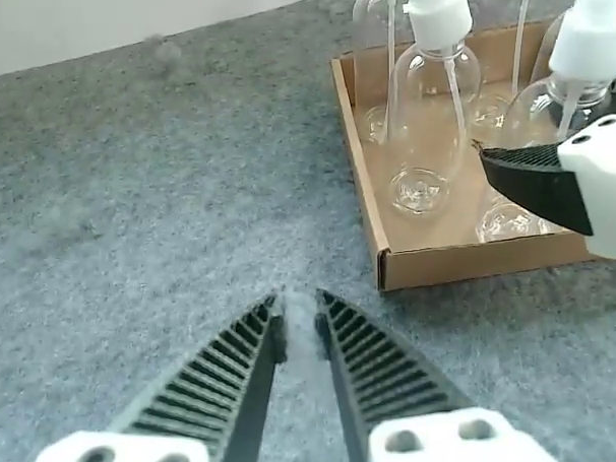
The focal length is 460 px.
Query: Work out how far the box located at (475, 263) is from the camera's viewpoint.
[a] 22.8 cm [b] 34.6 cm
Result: a
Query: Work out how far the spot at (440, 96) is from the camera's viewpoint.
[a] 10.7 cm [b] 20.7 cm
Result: b
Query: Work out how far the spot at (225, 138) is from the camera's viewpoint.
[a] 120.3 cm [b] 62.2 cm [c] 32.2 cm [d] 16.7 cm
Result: c
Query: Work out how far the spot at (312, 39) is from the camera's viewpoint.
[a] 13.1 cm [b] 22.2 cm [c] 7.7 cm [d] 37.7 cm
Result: d
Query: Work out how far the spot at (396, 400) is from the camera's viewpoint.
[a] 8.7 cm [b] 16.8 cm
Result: a
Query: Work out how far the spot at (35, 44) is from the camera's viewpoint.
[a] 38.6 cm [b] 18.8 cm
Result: a
